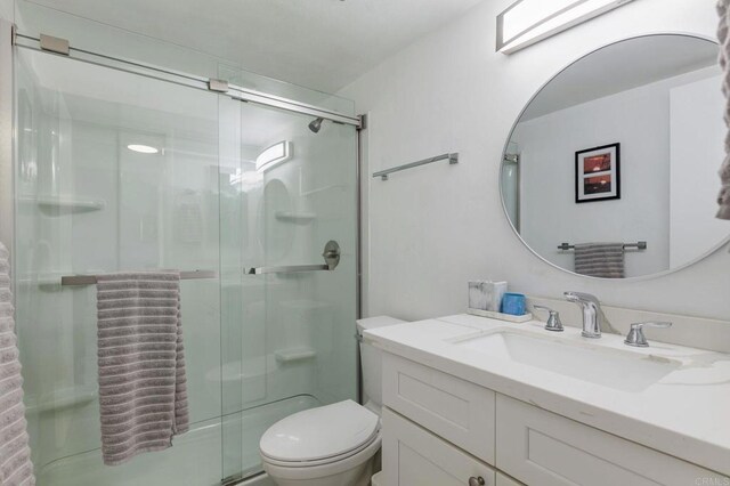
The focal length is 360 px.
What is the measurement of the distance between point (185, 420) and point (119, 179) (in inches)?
44.8

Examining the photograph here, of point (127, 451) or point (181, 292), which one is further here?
point (181, 292)

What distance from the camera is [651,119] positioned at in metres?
1.03

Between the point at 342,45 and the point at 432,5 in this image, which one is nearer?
the point at 432,5

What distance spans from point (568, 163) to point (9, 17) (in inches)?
85.5

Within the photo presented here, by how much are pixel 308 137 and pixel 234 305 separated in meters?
0.98

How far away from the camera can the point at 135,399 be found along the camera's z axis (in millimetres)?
1384

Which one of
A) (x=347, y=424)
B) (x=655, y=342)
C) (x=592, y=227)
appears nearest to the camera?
(x=655, y=342)

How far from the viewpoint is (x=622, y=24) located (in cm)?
108

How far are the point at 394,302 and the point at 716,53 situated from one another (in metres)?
1.49

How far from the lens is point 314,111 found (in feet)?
6.47

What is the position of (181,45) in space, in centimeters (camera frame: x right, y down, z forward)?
(-96, -104, 188)

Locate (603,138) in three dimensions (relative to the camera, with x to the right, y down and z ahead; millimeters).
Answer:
(759, -332, 1131)

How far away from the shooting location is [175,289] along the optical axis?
151 centimetres

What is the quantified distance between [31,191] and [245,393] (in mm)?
1313

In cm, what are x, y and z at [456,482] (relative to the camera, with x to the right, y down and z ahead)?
(22, 58, 86)

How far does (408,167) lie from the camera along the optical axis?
1.77 meters

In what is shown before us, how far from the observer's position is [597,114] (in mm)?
1149

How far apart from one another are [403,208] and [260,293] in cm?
88

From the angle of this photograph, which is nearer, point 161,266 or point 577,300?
point 577,300

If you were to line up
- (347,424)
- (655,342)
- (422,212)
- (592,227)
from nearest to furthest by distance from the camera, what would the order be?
1. (655,342)
2. (592,227)
3. (347,424)
4. (422,212)

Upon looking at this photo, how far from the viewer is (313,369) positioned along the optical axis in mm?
2082

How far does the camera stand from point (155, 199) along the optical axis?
1779 mm
